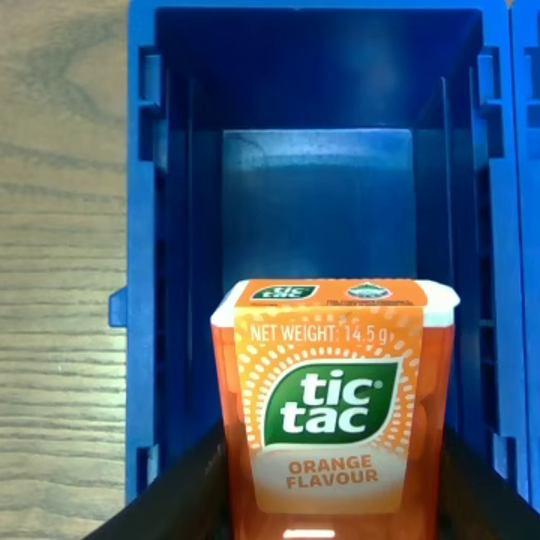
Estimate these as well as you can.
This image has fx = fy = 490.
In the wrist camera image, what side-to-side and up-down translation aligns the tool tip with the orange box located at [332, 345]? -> 0.2 centimetres right, then 3.3 centimetres up.
